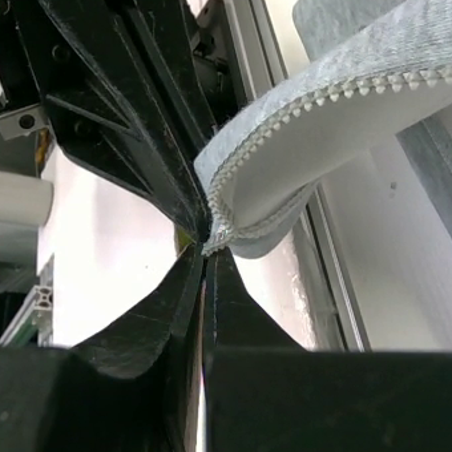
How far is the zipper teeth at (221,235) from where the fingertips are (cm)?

The zipper teeth at (221,235) lies roughly 1.2cm from the fingertips.

